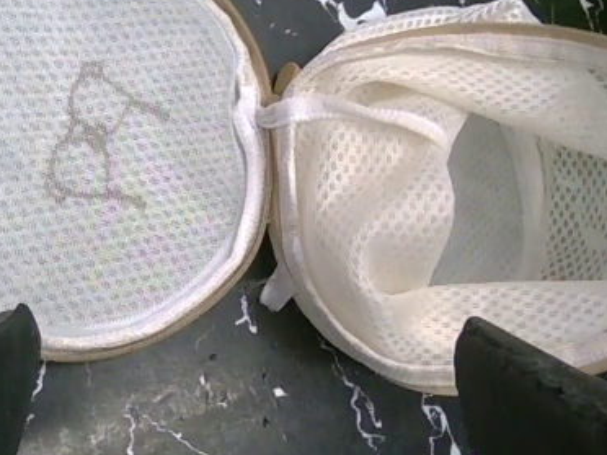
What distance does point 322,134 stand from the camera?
26.6cm

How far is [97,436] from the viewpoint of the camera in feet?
0.812

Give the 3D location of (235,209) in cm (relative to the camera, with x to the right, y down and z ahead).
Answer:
(-2.7, -0.7, 27.7)

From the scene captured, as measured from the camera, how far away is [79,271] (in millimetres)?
249

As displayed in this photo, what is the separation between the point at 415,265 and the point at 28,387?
0.150m

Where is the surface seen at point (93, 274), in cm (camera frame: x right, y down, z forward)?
(-7.6, 1.7, 25.1)

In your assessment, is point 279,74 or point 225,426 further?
point 279,74

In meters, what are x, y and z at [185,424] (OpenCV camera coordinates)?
(-0.045, 0.075, 0.265)

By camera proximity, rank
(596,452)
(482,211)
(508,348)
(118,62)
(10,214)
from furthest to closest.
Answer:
(482,211) → (118,62) → (10,214) → (508,348) → (596,452)

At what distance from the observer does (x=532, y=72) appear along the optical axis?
11.37 inches

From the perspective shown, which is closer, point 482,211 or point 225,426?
point 225,426

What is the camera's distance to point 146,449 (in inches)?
10.08

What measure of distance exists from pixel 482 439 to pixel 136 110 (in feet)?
0.612

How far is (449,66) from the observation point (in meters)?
0.285

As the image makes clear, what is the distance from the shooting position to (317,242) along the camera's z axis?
0.258 m

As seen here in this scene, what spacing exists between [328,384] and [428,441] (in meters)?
0.060

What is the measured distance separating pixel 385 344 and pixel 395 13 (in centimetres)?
16.8

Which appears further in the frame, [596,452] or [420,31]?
[420,31]

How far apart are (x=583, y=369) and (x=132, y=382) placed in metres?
0.164

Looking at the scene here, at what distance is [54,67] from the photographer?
0.253 metres

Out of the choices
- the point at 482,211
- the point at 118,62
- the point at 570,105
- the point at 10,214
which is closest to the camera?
the point at 10,214

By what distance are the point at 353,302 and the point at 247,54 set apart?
111 millimetres

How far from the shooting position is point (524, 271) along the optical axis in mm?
358
